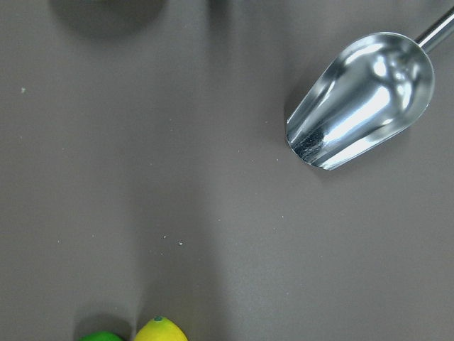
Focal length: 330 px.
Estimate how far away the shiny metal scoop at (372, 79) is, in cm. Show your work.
Physical size: about 10.1 cm
Edge pixels: (352, 42), (401, 131)
Apparent size = sqrt((401 - 352)^2 + (131 - 42)^2) = 102 px
Depth = focal length * physical size / apparent size = 330 * 10.1 / 102 = 32.7 cm
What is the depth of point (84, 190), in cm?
37.0
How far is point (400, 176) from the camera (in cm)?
35.2
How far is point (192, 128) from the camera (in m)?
0.360
